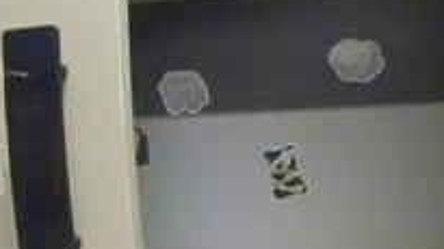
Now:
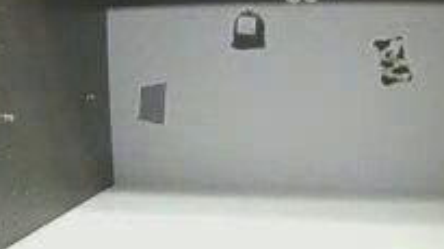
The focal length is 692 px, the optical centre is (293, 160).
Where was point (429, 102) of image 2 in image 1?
[327, 215]
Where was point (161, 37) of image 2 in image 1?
hidden
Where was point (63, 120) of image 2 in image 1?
out of view
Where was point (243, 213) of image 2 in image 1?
out of view
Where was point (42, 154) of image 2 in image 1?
out of view
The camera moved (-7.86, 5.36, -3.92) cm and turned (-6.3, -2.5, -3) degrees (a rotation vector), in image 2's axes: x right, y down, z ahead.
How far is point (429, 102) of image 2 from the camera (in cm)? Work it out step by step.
Same point in image 1: (327, 215)
Lens distortion: too large to triangulate
Depth by eye ≈ 68.8 cm
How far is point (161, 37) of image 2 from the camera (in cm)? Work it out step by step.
Same point in image 1: hidden, so can't triangulate
Depth by eye ≈ 71.0 cm
